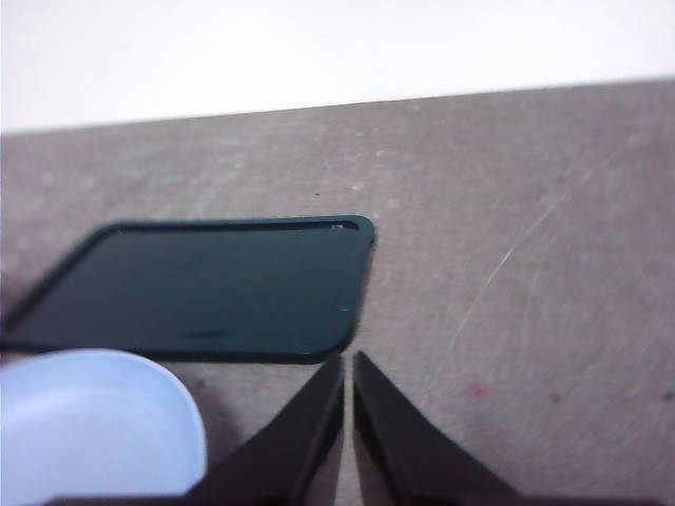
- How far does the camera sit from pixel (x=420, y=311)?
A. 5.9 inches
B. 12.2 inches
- B. 12.2 inches
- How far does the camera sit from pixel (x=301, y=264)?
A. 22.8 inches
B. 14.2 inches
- B. 14.2 inches
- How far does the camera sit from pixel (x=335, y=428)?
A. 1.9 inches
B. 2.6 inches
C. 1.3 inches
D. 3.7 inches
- D. 3.7 inches
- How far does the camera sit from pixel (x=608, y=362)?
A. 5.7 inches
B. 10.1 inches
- B. 10.1 inches
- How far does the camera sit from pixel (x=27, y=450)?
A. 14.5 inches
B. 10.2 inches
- B. 10.2 inches
